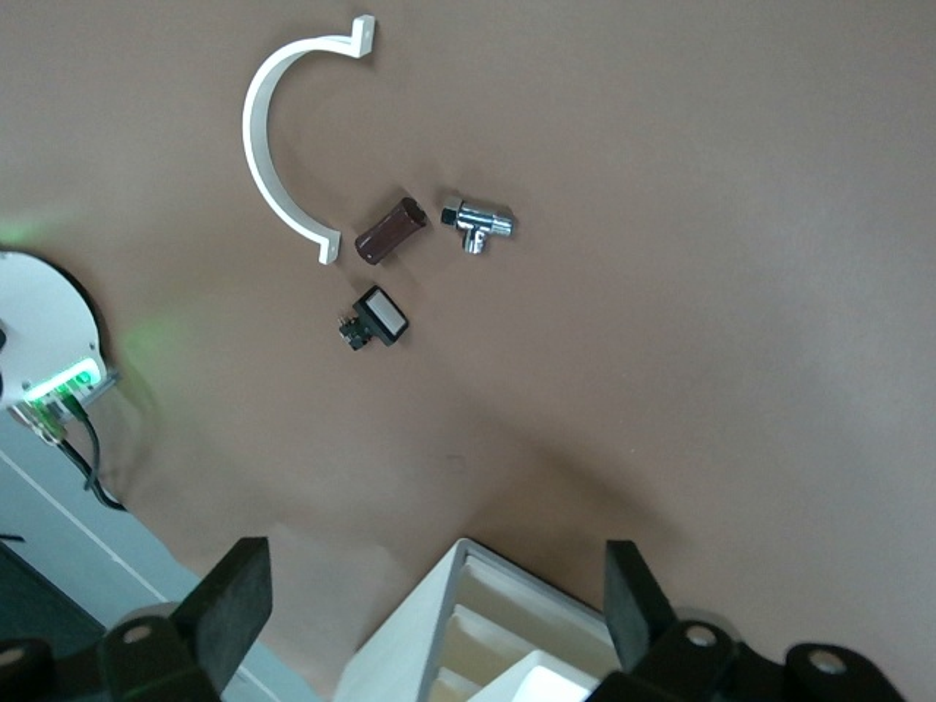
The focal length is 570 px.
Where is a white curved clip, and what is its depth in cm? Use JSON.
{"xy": [356, 44], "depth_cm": 41.1}
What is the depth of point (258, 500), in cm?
71.8
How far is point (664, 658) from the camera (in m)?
0.10
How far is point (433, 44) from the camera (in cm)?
42.0
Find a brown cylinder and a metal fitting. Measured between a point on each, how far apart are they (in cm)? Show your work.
Brown cylinder: at (407, 218), depth ≈ 46.6 cm
Metal fitting: at (478, 223), depth ≈ 45.9 cm
Offset across the image ≈ 5.9 cm
Depth offset = 46.6 − 45.9 = 0.7 cm
Distance = √(offset across the image² + depth offset²) = √(5.9² + 0.7²) = 5.9 cm
